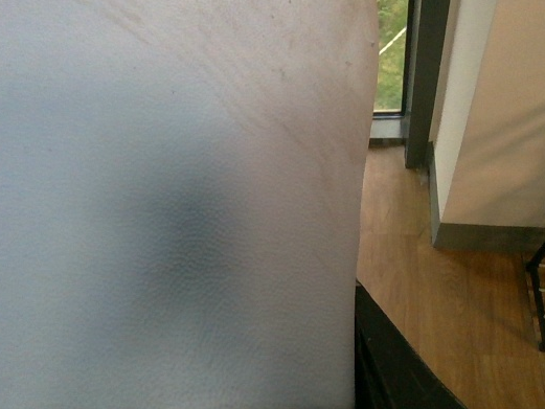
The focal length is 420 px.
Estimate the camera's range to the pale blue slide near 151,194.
Approximately 6.6 centimeters.
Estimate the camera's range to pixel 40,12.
Approximately 6.9 centimeters.
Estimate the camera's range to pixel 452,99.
Approximately 70.8 centimeters.
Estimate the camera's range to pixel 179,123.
Approximately 6.6 centimeters.
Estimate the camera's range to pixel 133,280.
Approximately 6.4 centimeters.
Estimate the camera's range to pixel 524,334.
Approximately 77.4 centimeters.
